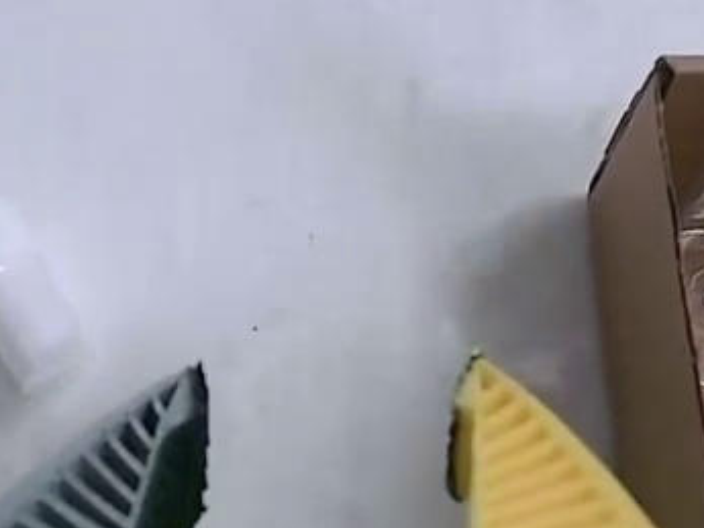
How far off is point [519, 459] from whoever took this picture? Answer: Around 0.118 meters.
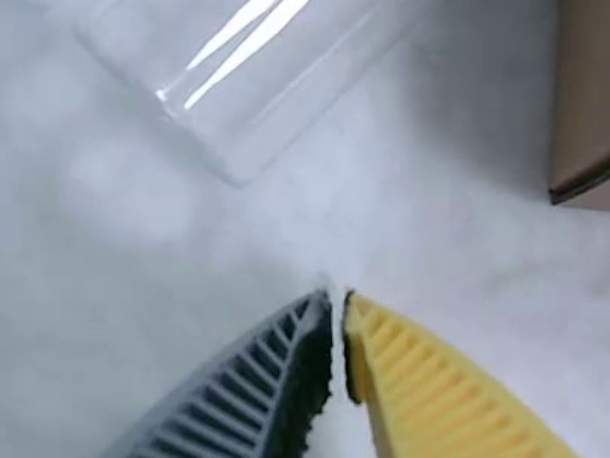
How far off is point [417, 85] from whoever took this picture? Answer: Around 0.179 meters.
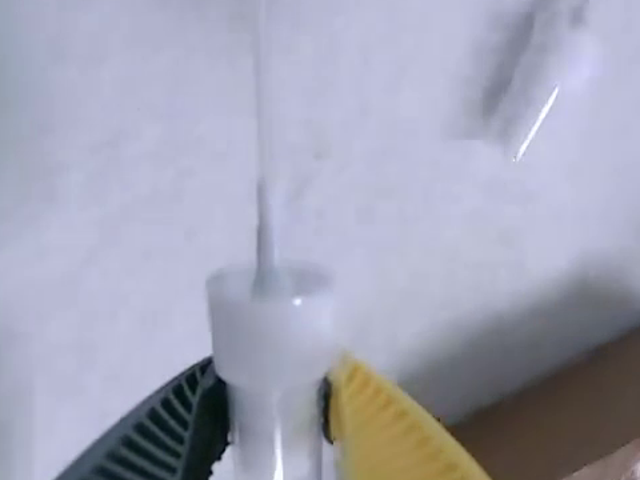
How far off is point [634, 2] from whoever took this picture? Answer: Around 0.199 meters.
